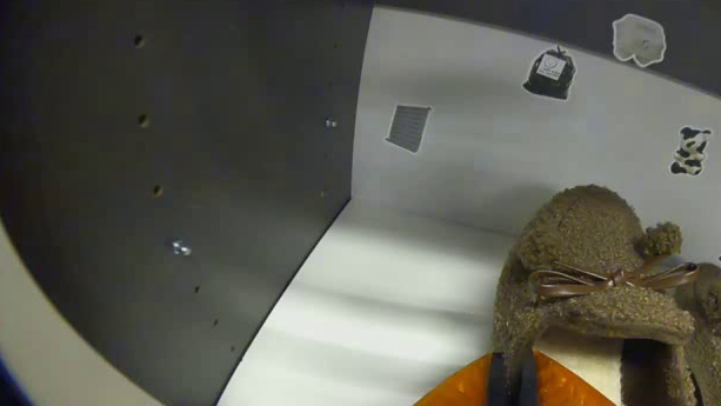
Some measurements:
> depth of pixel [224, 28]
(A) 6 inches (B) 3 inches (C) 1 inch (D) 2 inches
A
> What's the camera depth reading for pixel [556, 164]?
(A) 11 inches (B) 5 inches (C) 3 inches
A
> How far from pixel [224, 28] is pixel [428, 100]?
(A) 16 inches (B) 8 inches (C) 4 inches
B
